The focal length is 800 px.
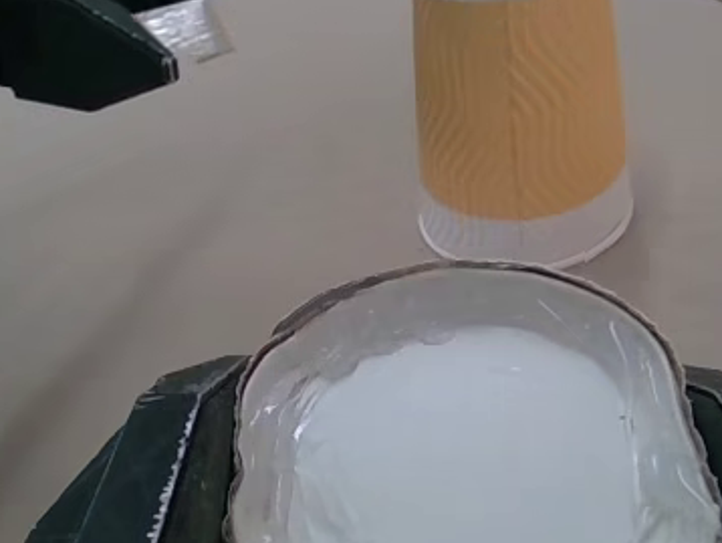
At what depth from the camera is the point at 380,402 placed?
0.087 m

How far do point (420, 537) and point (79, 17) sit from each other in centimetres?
15.3

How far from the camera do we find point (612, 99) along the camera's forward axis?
0.744ft

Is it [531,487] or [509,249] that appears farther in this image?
[509,249]

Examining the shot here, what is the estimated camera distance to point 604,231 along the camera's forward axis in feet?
0.789

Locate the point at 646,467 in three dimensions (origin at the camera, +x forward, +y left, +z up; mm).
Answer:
(75, -27, -19)

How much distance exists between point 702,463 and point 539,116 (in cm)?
15.6

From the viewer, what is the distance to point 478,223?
0.240m

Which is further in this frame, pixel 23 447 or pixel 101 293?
pixel 101 293

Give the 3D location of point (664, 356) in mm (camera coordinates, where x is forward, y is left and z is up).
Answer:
(85, -33, -9)

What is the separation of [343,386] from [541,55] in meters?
0.147

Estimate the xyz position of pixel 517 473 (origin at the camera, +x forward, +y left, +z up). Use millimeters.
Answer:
(79, -16, -20)

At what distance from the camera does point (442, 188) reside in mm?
244

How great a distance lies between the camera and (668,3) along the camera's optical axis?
396 millimetres

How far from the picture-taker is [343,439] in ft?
0.276

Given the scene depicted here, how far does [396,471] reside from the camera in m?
0.081

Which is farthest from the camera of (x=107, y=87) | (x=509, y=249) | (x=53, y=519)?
(x=509, y=249)

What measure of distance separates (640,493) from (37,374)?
8.46 inches

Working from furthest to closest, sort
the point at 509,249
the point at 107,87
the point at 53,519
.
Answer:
the point at 509,249 → the point at 107,87 → the point at 53,519

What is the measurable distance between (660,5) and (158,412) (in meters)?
0.384

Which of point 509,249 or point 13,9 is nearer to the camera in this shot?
point 13,9

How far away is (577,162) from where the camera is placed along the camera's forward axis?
22.6cm
